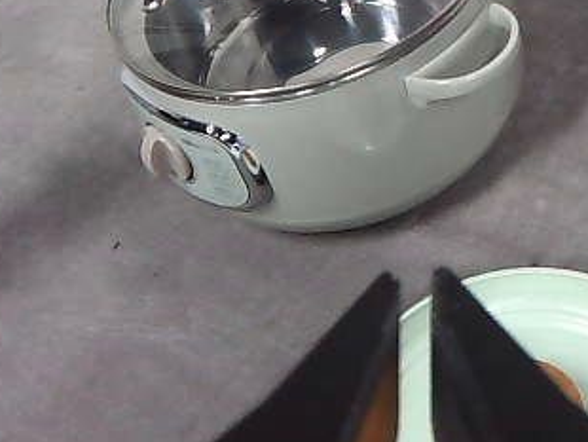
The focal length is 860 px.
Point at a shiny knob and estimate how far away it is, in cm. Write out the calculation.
Location: (165, 162)
Edges: (142, 140), (188, 180)
Span in the image = √((188 - 142)² + (180 - 140)²) = 61 px
Physical span ≈ 3.4 cm
Depth = focal length × physical span / span in the image = 860 × 3.4 / 61 = 47.9 cm
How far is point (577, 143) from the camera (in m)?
0.550
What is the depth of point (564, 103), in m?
0.576
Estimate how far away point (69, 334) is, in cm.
52.8
